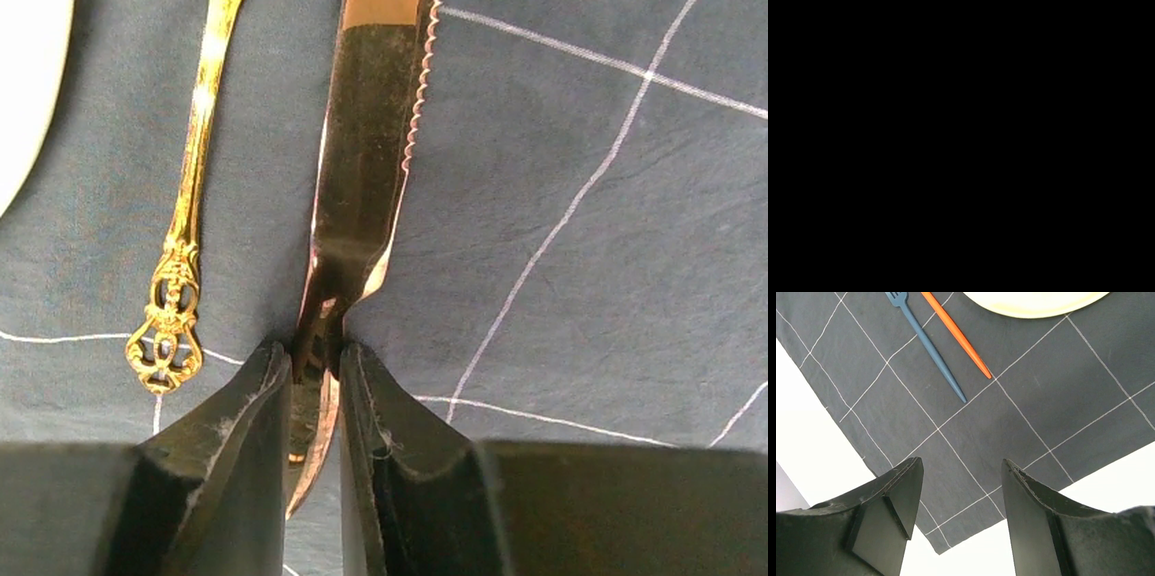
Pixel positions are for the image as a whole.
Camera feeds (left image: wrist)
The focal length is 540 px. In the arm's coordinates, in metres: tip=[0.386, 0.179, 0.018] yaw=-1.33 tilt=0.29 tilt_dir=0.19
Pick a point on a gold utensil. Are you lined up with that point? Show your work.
Gold utensil: at (195, 194)
Going straight down, the gripper lands at: (316, 353)
Gap right in the picture ≈ -0.028 m
Gap up in the picture ≈ 0.047 m
Picture right, in the arm's axes = (cos(yaw), sin(yaw)) = (cos(-1.33), sin(-1.33)) = (0.238, -0.971)
Picture up, in the arm's axes = (-sin(yaw), cos(yaw)) = (0.971, 0.238)
Move = gap right · picture right + gap up · picture up = -0.028 · (0.238, -0.971) + 0.047 · (0.971, 0.238) = (0.039, 0.038) m
New position = tip + move = (0.386, 0.179) + (0.039, 0.038) = (0.425, 0.217) m
Distance to move = √(0.039² + 0.038²) = 0.054 m
Lined up (within 0.02 m)? 0.054 ≥ 0.02, so no
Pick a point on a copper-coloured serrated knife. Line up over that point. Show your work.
Copper-coloured serrated knife: at (371, 140)
Going straight down, the gripper lands at: (316, 353)
Gap right in the picture ≈ 0.012 m
Gap up in the picture ≈ 0.061 m
Picture right, in the arm's axes = (cos(yaw), sin(yaw)) = (cos(-1.33), sin(-1.33)) = (0.238, -0.971)
Picture up, in the arm's axes = (-sin(yaw), cos(yaw)) = (0.971, 0.238)
Move = gap right · picture right + gap up · picture up = 0.012 · (0.238, -0.971) + 0.061 · (0.971, 0.238) = (0.062, 0.003) m
New position = tip + move = (0.386, 0.179) + (0.062, 0.003) = (0.448, 0.182) m
Distance to move = √(0.062² + 0.003²) = 0.062 m
Lined up before moving (within 0.02 m)? 0.062 ≥ 0.02, so no
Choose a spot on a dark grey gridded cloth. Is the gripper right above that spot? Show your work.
Dark grey gridded cloth: at (603, 233)
Going straight down, the gripper lands at: (316, 353)
Gap right in the picture ≈ 0.070 m
Gap up in the picture ≈ 0.037 m
Picture right, in the arm's axes = (cos(yaw), sin(yaw)) = (cos(-1.33), sin(-1.33)) = (0.238, -0.971)
Picture up, in the arm's axes = (-sin(yaw), cos(yaw)) = (0.971, 0.238)
Move = gap right · picture right + gap up · picture up = 0.070 · (0.238, -0.971) + 0.037 · (0.971, 0.238) = (0.053, -0.059) m
New position = tip + move = (0.386, 0.179) + (0.053, -0.059) = (0.439, 0.120) m
Distance to move = √(0.053² + (-0.059)²) = 0.079 m
Lined up (within 0.02 m)? 0.079 ≥ 0.02, so no
